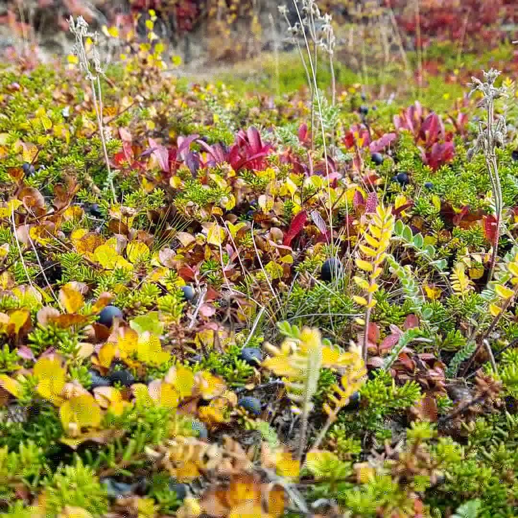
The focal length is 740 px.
Prompt: Does the red leaf at (295, 227) or point (365, 413) sit farther from the camera?
Response: The red leaf at (295, 227)

Prompt: Which is closer to the camera if you compare the yellow fern-like leaf at (460, 280) and the yellow-green plant sprig at (373, 264)?
Response: The yellow-green plant sprig

Prompt: Check: the green leaf at (147, 323) nearer than 4.4 inches to camera?
Response: No

Prompt: In this picture, how far from the camera is the brown withered leaf at (93, 438)? No need to be exact.
Response: About 9 inches

Prompt: What distance separates the yellow leaf at (49, 377) from the camera? No need to be exact.
Response: About 9 inches

Prompt: Check: point (269, 245) nearer than 6.5 inches to camera?
Response: No

